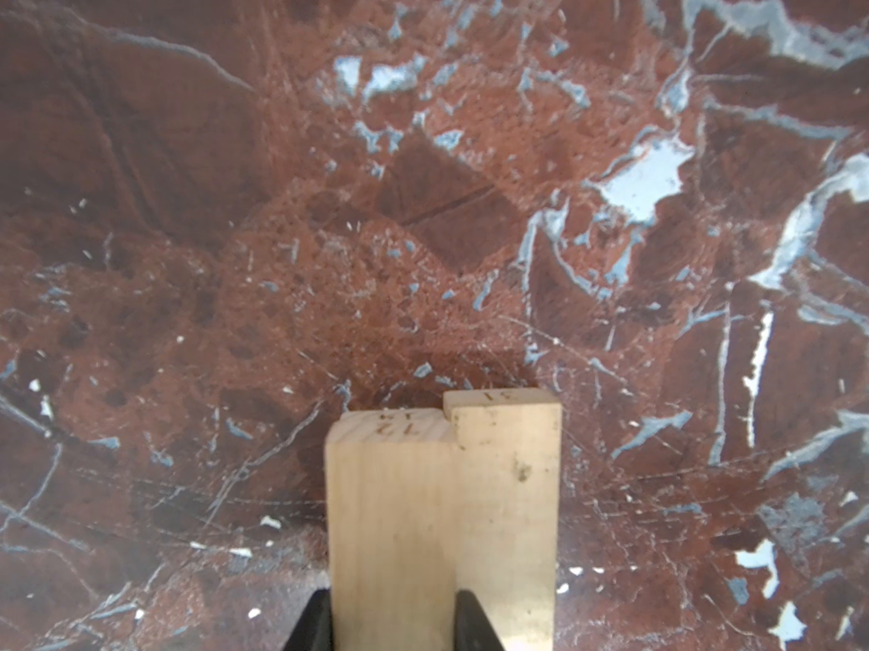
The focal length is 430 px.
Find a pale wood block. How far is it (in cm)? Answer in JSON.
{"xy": [392, 451], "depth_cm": 7.8}
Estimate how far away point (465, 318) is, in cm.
10.3
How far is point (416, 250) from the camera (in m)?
0.100
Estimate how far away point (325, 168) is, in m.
0.096
